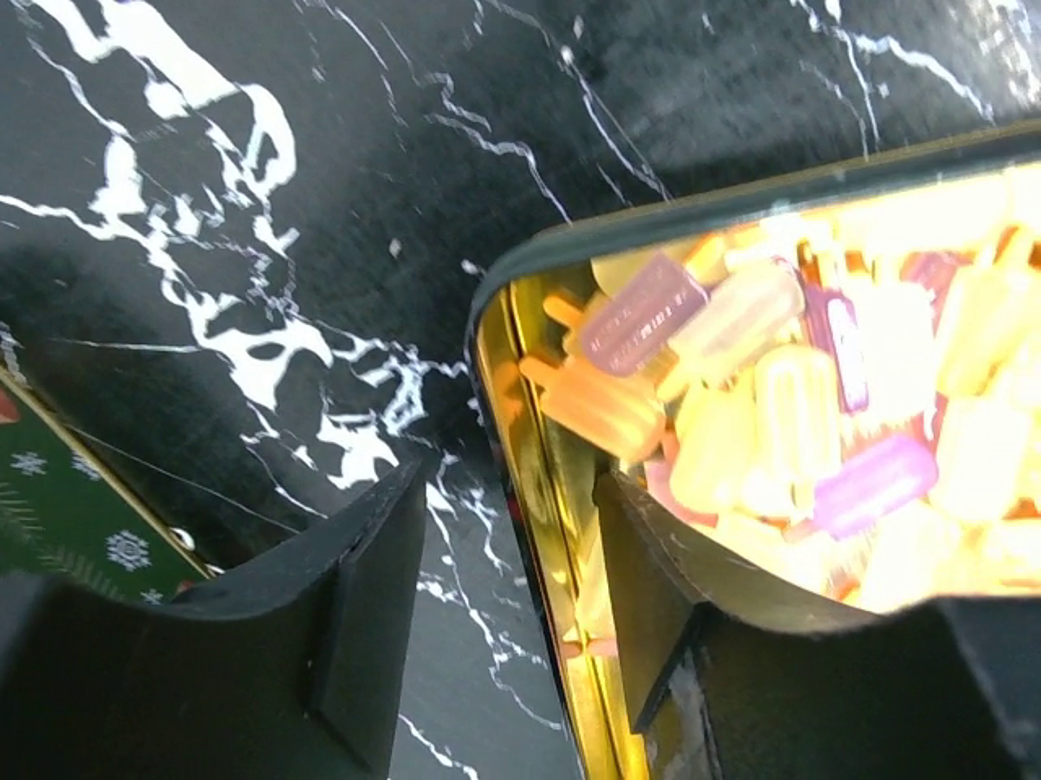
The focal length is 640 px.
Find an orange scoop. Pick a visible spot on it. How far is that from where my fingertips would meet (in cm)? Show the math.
Where the fingertips would meet: pixel (514, 478), depth: about 14.9 cm
Orange scoop: pixel (615, 413), depth: about 13.8 cm
Forward = object depth - fingertip depth = 13.8 - 14.9 = -1.1 cm
Right of the fingertips: about 2.2 cm
Down from the fingertips: about -1.5 cm
Distance = sqrt(forward^2 + right^2 + down^2) = sqrt((-1.1)^2 + 2.2^2 + (-1.5)^2) = 2.9 cm
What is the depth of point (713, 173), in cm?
13.2
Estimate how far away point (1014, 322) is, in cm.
12.2
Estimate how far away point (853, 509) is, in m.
0.137
